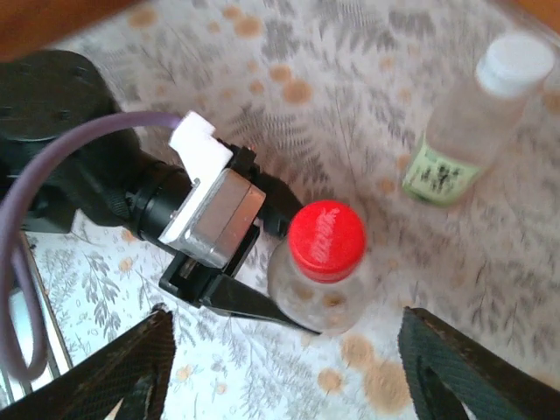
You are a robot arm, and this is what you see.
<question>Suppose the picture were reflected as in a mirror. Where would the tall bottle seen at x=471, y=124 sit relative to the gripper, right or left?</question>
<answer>left</answer>
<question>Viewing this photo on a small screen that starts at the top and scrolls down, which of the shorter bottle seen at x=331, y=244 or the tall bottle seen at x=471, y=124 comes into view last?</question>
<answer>the shorter bottle</answer>
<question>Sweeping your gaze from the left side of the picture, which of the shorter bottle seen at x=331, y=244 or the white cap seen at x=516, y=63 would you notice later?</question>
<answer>the white cap</answer>
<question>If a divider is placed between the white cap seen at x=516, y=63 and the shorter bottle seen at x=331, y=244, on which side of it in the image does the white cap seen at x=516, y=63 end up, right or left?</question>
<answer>right</answer>
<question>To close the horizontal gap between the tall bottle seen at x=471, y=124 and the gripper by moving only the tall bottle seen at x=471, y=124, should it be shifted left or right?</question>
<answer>left</answer>
